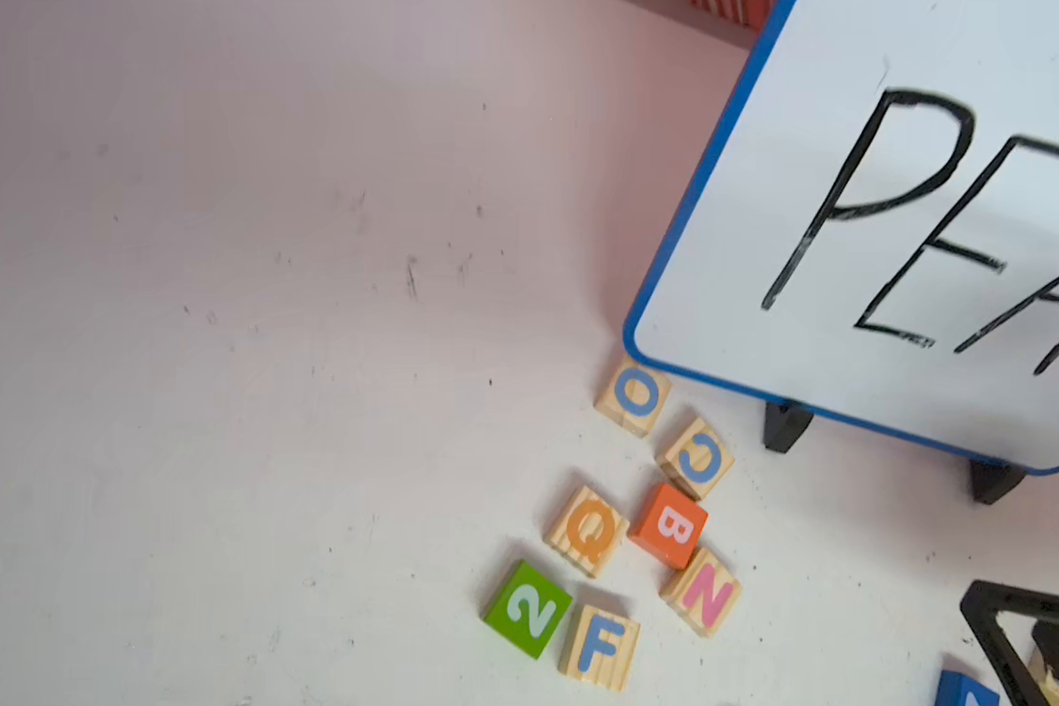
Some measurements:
### Where is the block at pixel 526,609 relative to the plain blue cube at pixel 954,703 in the image, left or right?
left

### Is the width of the block at pixel 526,609 shorter than 6 centimeters? Reply YES or NO.
YES

### To put the whiteboard at pixel 1029,182 where the block at pixel 526,609 is, should it go right or left in the photo?
left

### I need the image direction: is the whiteboard at pixel 1029,182 up or down from the plain blue cube at pixel 954,703 in this shot?
up

### As seen in the frame, should the whiteboard at pixel 1029,182 be carried up or down to reach the block at pixel 526,609?
down

